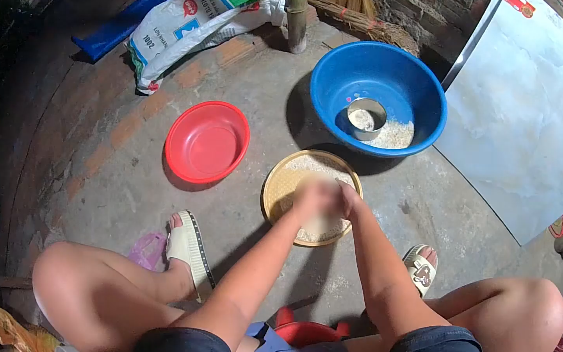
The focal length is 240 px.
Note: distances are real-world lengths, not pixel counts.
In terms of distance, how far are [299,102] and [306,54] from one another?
23.7cm

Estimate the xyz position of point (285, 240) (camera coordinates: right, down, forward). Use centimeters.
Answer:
(0.7, 11.8, 43.2)

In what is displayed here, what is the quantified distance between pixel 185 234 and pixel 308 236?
12.70 inches

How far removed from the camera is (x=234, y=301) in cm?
32.7

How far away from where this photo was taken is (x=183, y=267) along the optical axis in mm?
541

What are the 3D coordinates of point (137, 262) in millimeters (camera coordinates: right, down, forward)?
(-454, 270, 623)

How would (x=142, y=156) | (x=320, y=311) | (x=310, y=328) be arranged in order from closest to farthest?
1. (x=310, y=328)
2. (x=320, y=311)
3. (x=142, y=156)

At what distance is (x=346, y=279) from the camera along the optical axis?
58.5 cm

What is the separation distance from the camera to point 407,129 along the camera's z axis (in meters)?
0.687

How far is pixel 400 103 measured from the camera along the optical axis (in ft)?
2.362

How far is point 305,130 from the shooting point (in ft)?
2.447

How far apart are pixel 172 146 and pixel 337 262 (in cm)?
58.4

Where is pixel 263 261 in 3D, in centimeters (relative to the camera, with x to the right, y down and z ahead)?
(-3.1, 14.4, 38.8)

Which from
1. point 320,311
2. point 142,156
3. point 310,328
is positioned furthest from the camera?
point 142,156

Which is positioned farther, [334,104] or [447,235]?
[334,104]

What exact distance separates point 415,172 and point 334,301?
17.61 inches

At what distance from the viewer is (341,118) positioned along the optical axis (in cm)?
72.8

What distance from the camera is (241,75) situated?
848mm

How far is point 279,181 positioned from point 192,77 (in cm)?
49.9

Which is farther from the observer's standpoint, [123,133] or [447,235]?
[123,133]

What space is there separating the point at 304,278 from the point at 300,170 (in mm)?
302

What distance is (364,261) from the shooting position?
0.378 metres

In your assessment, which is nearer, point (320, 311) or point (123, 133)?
point (320, 311)
